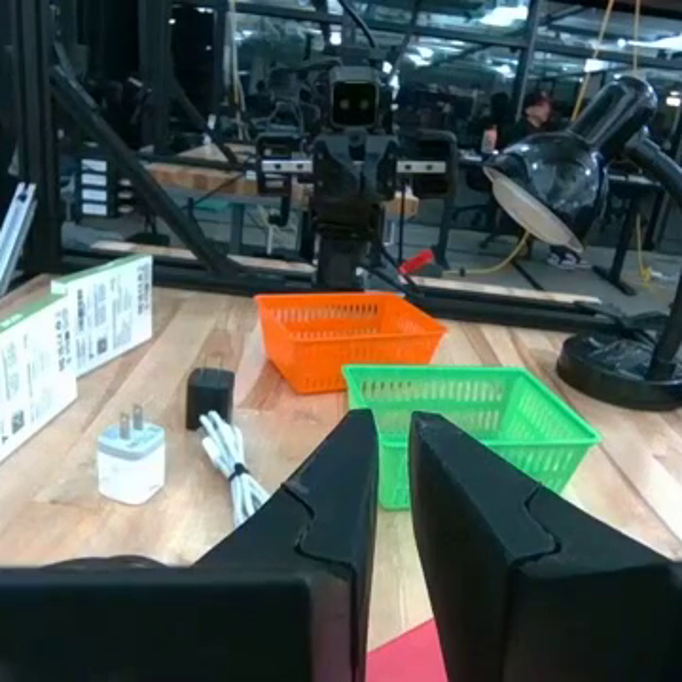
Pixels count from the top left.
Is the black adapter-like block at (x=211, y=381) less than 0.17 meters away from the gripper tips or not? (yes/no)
no
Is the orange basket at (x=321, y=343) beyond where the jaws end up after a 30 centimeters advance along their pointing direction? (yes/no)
yes
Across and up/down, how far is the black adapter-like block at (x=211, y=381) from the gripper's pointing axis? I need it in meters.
left by 0.111 meters, then down by 0.134 meters
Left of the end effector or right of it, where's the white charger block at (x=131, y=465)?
left
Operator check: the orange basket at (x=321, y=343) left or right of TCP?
left
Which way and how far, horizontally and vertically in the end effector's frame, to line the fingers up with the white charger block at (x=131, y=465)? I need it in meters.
left by 0.137 meters, then down by 0.142 meters
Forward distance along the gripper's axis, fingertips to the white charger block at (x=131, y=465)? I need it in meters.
about 0.217 meters
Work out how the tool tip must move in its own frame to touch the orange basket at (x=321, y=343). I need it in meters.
left by 0.032 meters, then down by 0.131 meters, then forward by 0.389 meters
